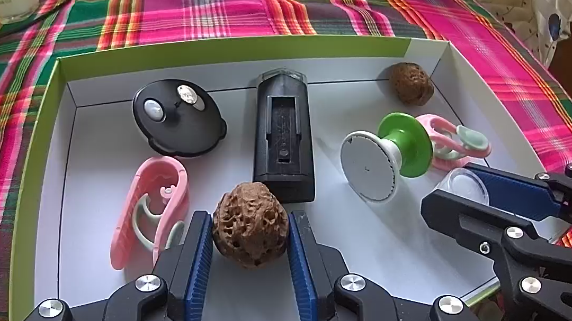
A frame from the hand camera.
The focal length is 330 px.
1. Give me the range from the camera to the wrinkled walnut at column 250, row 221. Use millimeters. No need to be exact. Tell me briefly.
That's 103 millimetres.
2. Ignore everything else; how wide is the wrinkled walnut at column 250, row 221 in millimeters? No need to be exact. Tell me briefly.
26 millimetres, roughly.
